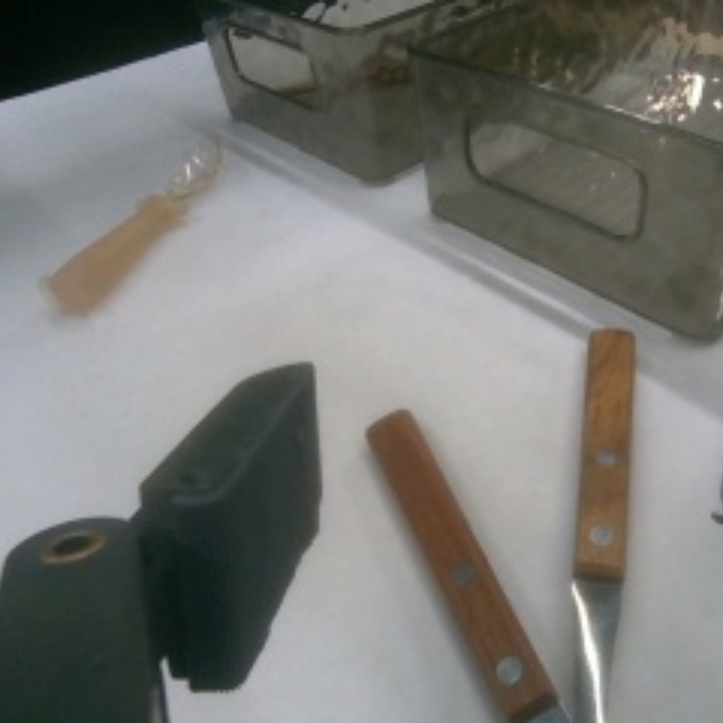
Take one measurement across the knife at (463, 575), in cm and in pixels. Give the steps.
Real span ≈ 1.3 cm
Endpoints: (440, 588), (486, 564)
Apparent span = √((486 − 440)² + (588 − 564)²) = 52 px
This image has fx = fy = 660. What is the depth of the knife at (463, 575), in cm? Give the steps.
Distance = focal length × real span ÷ apparent span = 660 × 1.3 ÷ 52 = 16.5 cm
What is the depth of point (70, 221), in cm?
33.0
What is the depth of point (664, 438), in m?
0.211
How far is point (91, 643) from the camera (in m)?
0.051
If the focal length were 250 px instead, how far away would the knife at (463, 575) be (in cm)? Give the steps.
Distance = focal length × real span ÷ apparent span = 250 × 1.3 ÷ 52 = 6.2 cm
